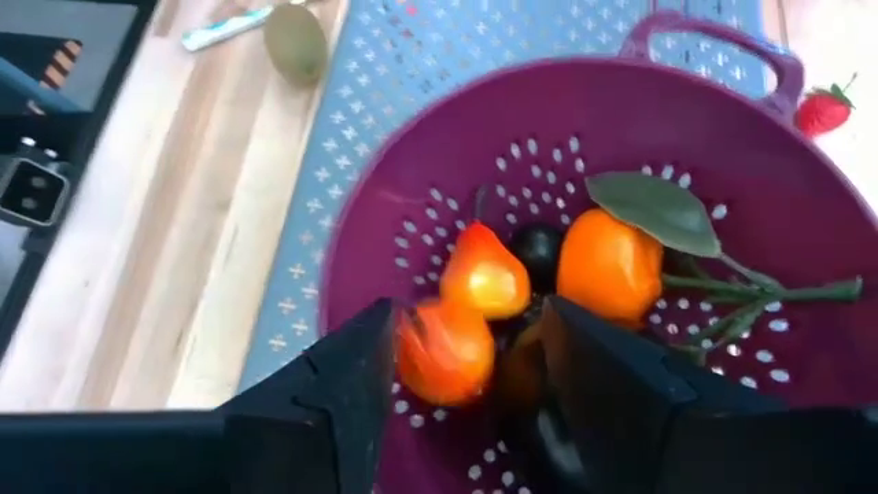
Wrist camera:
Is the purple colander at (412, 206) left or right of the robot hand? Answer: left
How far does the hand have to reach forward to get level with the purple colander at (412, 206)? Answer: 5.3 centimeters
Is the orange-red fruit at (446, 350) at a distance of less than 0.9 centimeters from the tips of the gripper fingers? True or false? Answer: false
